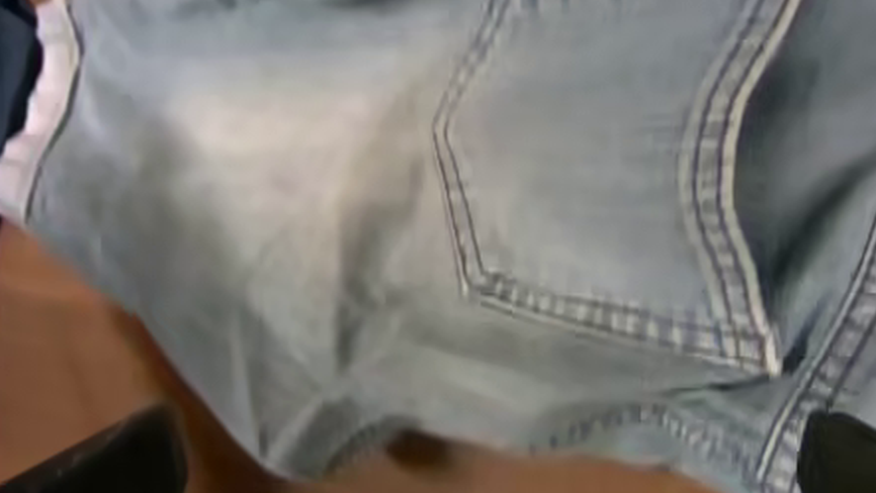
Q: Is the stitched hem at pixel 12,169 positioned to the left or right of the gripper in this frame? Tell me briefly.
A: Left for the stitched hem at pixel 12,169.
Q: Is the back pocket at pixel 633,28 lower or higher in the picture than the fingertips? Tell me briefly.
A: The back pocket at pixel 633,28 is higher in the picture.
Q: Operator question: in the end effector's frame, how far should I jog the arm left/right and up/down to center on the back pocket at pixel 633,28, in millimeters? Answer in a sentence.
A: It's 45 mm to the right and 33 mm up in the gripper's frame.
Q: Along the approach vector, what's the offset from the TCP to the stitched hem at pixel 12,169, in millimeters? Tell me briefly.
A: Roughly 302 mm ahead of the tips.
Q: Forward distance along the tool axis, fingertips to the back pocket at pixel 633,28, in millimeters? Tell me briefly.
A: About 163 mm.
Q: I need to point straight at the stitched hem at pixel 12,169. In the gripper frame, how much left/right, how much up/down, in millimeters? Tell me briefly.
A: Move 315 mm to the left and 76 mm down.
